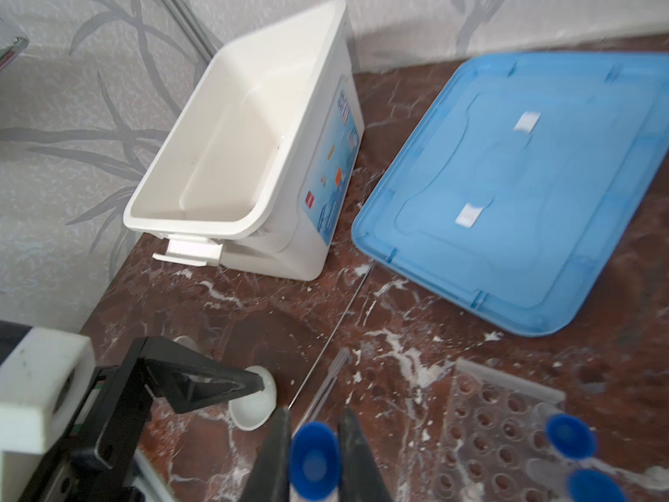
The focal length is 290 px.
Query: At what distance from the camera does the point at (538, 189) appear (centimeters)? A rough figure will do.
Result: 34 cm
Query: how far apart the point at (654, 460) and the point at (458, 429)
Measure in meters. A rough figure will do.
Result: 0.13 m
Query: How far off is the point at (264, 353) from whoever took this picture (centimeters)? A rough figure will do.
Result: 39 cm
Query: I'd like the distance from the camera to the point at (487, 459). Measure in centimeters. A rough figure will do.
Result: 26 cm
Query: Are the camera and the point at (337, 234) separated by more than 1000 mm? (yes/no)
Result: No
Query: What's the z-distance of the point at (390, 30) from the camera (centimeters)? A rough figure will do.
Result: 54 cm
